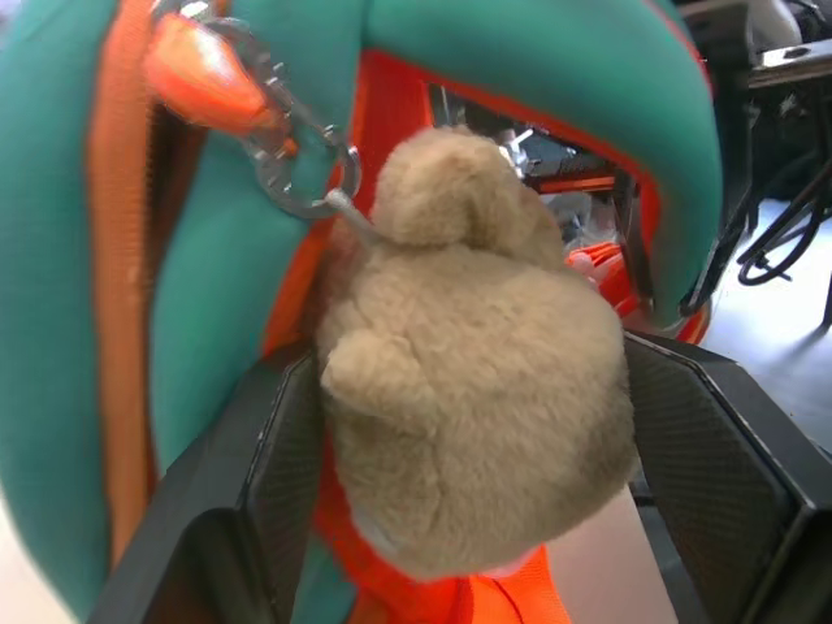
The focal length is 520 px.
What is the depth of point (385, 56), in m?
0.073
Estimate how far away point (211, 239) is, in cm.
7.3
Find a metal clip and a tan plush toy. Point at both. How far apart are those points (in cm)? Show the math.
Metal clip: at (293, 163), depth ~ 7.2 cm
Tan plush toy: at (473, 378), depth ~ 7.7 cm
Offset in the image plane ~ 4.1 cm
Depth offset = 7.7 - 7.2 = 0.5 cm
Distance = sqrt(offset in the image plane**2 + depth offset**2) = sqrt(4.1**2 + 0.5**2) = 4.1 cm
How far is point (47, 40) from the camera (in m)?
0.067
